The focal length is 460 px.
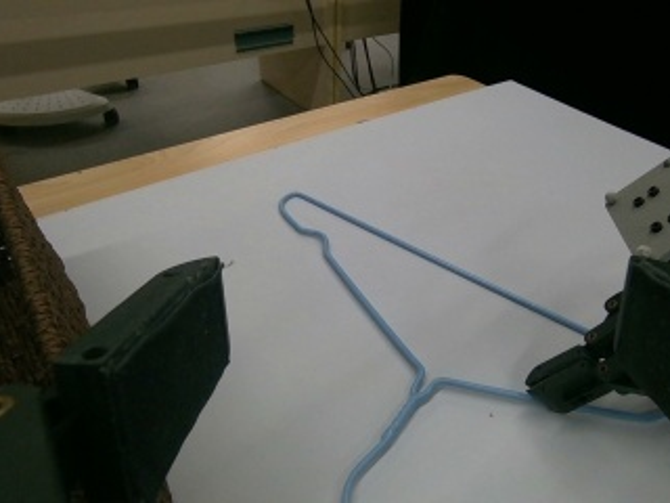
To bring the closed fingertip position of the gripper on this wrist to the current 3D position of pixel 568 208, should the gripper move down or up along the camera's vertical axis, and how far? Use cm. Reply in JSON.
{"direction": "up", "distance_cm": 4.8}

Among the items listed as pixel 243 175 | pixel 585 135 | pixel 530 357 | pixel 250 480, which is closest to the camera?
pixel 250 480

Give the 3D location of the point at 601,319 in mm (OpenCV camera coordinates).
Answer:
(193, 49, 312)

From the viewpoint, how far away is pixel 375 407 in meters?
0.263

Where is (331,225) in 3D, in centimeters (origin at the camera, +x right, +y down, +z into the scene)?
(-0.2, -2.2, 39.0)

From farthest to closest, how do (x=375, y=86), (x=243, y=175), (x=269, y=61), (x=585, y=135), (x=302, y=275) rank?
(x=269, y=61) > (x=375, y=86) > (x=585, y=135) > (x=243, y=175) > (x=302, y=275)

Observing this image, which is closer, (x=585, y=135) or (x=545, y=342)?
(x=545, y=342)

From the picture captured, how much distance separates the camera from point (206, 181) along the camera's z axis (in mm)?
437

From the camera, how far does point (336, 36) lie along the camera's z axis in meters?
1.647

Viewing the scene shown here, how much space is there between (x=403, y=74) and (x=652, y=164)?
1.230 metres

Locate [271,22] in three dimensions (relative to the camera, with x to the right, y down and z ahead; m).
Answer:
(-0.207, -0.757, 1.518)

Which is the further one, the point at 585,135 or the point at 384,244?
the point at 585,135

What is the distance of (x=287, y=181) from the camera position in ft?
1.444

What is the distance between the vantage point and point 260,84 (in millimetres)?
2082

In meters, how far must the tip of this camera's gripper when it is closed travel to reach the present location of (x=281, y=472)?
0.169

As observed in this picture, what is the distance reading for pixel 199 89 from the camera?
6.659ft

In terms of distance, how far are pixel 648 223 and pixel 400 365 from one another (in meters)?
0.161

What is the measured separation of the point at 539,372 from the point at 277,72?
6.538ft

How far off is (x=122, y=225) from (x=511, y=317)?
1.029 feet

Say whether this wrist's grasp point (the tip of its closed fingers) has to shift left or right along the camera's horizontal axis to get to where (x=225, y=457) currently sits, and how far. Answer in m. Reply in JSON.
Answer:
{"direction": "left", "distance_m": 0.076}

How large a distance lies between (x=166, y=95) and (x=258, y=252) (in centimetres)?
184.8

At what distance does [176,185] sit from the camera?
1.411 feet

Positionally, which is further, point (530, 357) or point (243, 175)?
point (243, 175)

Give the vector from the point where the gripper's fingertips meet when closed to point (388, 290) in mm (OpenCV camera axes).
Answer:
(20, 21, 220)

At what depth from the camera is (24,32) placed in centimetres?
115.1

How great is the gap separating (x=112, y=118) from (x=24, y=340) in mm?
1686

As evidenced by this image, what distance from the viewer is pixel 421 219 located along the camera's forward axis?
39.8 cm
